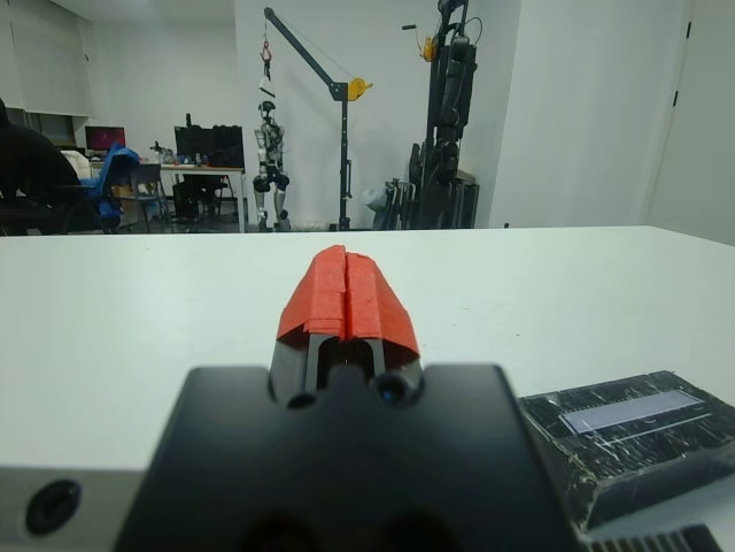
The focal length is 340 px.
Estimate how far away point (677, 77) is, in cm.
226.2
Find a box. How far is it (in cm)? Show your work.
Position in the image: (628, 443)
Edges: (617, 381), (663, 499)
Apparent size = √((663 − 617)² + (499 − 381)²) = 127 px
Physical size ≈ 5.9 cm
Distance from the camera = focal length × physical size ÷ apparent size = 340 × 5.9 ÷ 127 = 15.8 cm
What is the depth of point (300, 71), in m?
2.429
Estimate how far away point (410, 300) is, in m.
0.350
